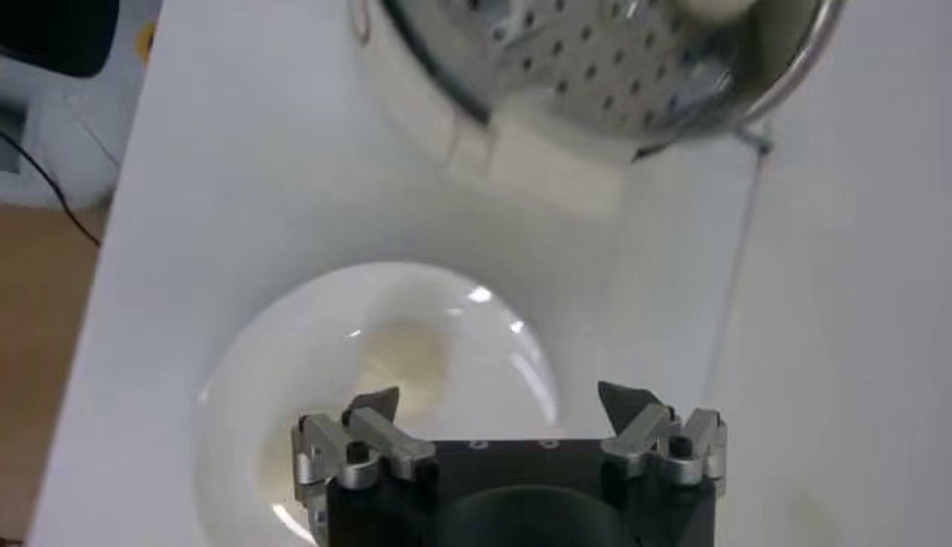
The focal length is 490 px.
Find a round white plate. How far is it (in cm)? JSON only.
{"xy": [283, 372], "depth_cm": 40.2}
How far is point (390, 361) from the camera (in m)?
0.43
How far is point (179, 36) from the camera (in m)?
0.37
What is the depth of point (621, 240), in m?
0.51
